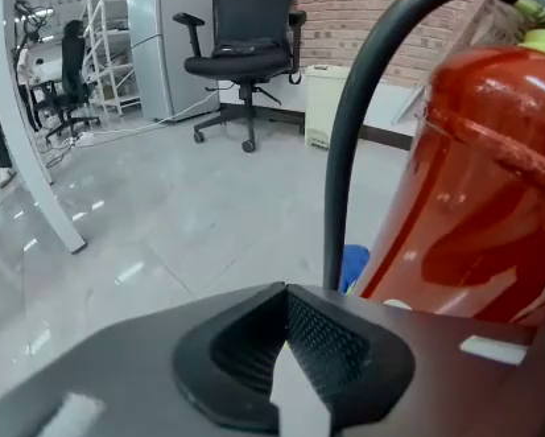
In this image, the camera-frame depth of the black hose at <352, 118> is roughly 7.3 cm.
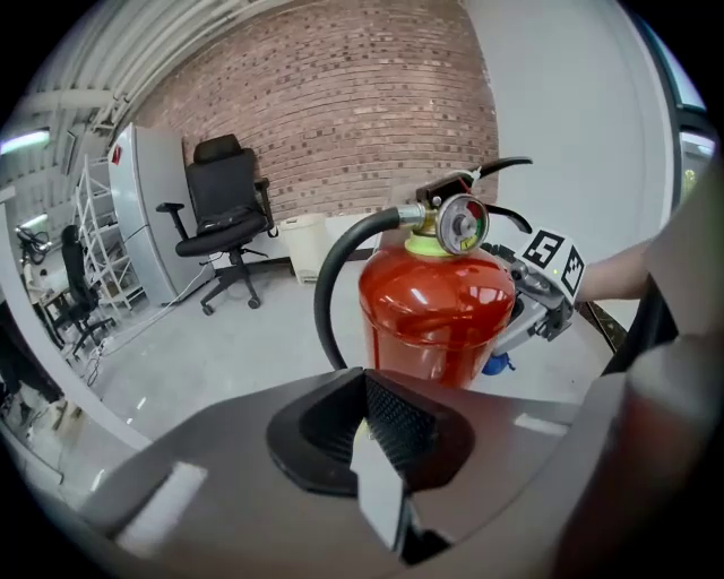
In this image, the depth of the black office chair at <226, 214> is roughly 82.6 cm.
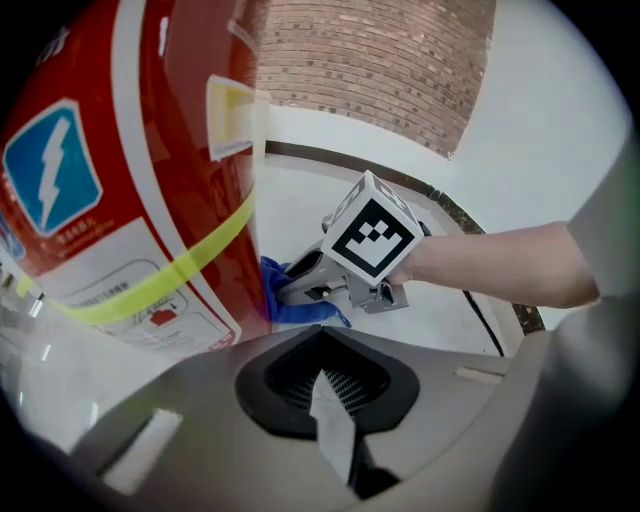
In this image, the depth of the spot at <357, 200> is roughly 10.9 cm.
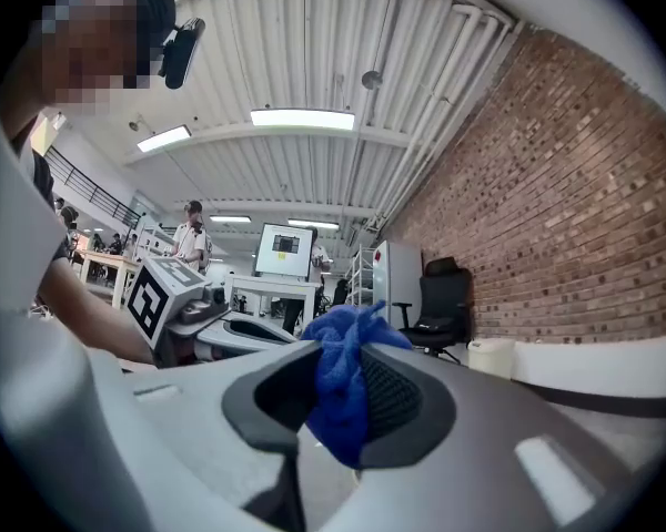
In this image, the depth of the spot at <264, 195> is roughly 342.9 cm.
